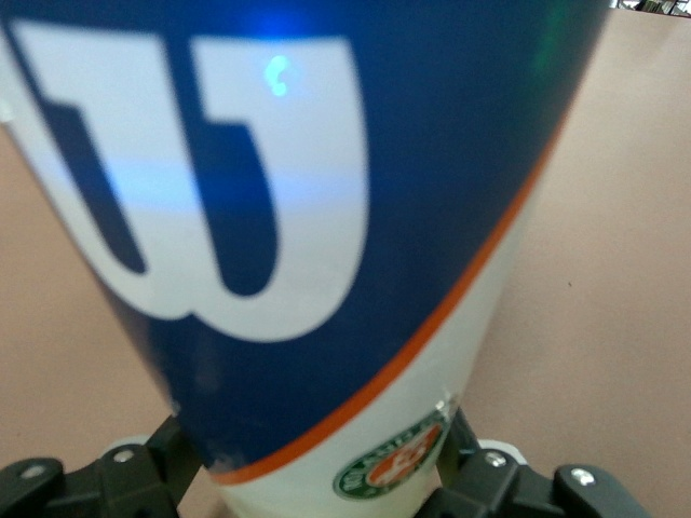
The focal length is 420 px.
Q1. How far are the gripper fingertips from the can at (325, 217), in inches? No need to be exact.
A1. 4 in

